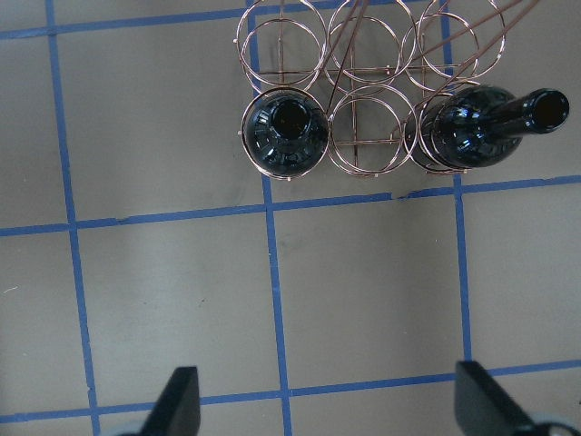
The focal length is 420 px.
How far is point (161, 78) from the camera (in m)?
0.513
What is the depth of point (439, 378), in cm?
54.1
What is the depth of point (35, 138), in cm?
51.3
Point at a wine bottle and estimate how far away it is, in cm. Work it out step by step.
Location: (475, 129)
Opposite edges: (475, 86), (512, 151)
Apparent span = sqrt((512 - 475)^2 + (151 - 86)^2) = 75 px
Actual span ≈ 6.3 cm
Depth = focal length * actual span / apparent span = 420 * 6.3 / 75 = 35.3 cm
